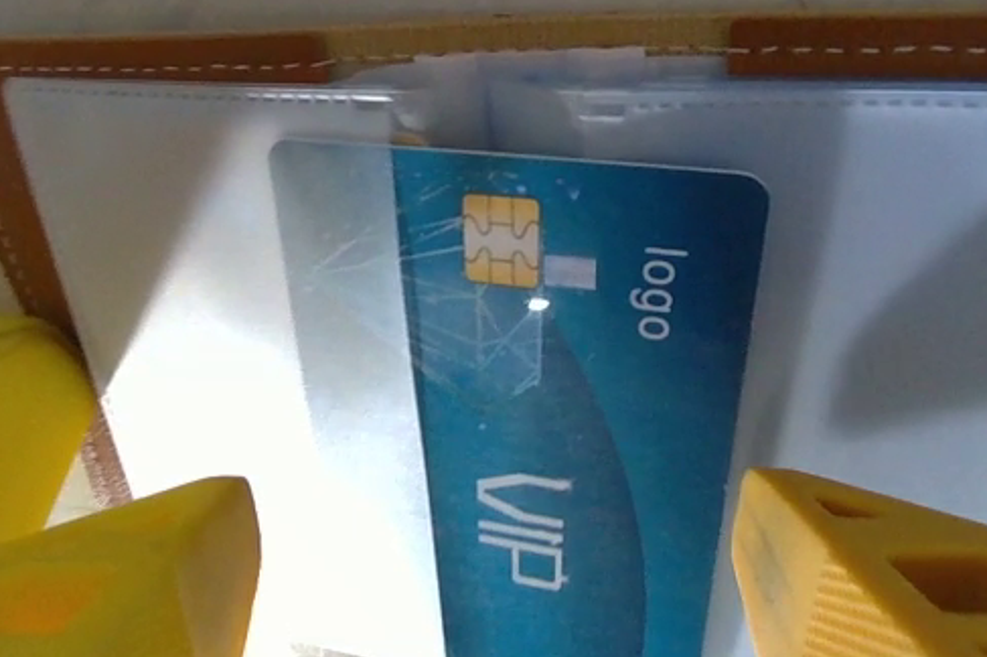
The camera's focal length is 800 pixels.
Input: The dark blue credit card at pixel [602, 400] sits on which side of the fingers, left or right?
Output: right
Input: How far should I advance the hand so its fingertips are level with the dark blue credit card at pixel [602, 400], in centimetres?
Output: 1
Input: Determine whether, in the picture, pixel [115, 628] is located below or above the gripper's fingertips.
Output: below
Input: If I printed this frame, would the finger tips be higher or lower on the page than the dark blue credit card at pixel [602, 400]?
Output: lower
